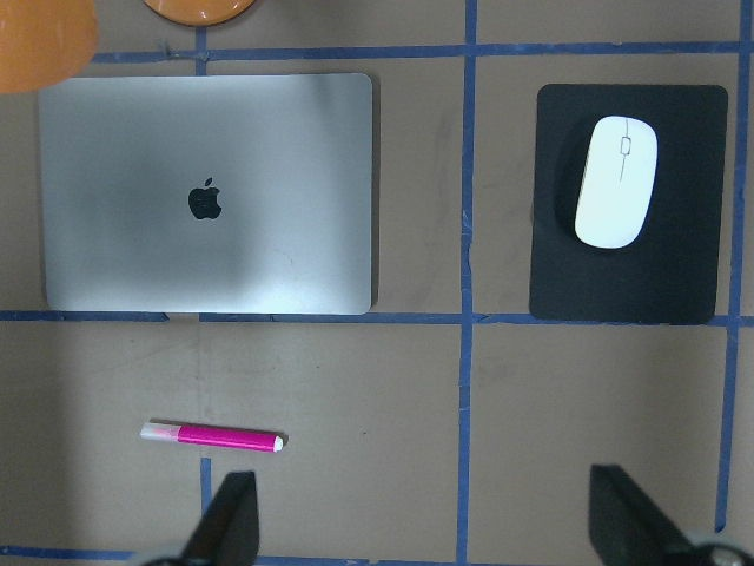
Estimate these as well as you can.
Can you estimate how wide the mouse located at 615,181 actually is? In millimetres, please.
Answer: Maybe 58 millimetres.
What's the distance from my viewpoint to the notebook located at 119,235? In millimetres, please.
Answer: I'd estimate 502 millimetres.
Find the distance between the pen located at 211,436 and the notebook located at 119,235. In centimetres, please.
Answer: Somewhere around 20.6 centimetres.
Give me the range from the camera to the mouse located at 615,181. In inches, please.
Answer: 18.1 inches, roughly.
